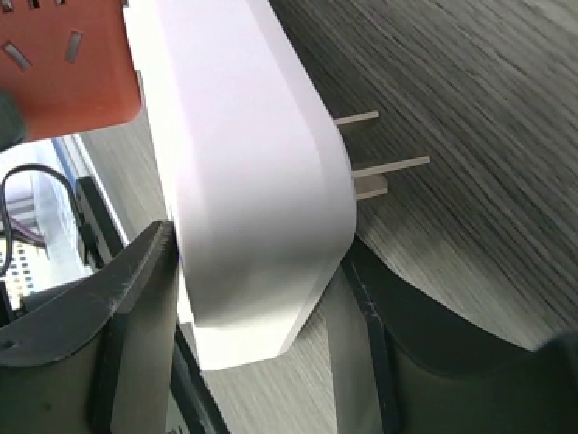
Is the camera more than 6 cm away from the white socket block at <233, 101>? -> yes
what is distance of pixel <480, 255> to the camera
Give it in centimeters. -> ~13 cm
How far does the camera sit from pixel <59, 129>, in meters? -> ~0.15 m
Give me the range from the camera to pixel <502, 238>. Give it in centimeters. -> ~12 cm
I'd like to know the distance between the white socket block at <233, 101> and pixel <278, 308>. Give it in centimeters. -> ~4 cm
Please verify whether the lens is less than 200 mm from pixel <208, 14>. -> yes
